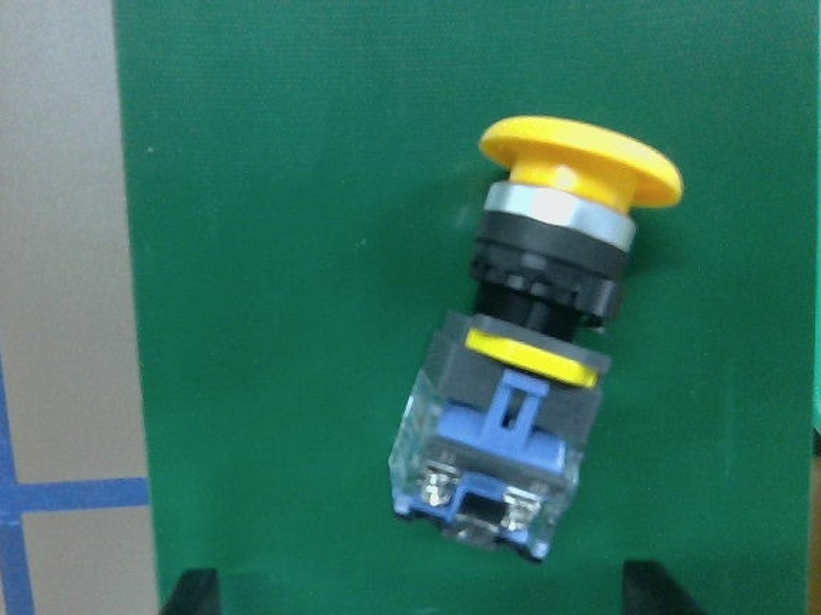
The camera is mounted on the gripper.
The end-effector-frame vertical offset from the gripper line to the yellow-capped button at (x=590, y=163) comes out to 94 millimeters up.
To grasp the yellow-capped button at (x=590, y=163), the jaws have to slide right.
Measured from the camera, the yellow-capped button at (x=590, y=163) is 117 millimeters away.
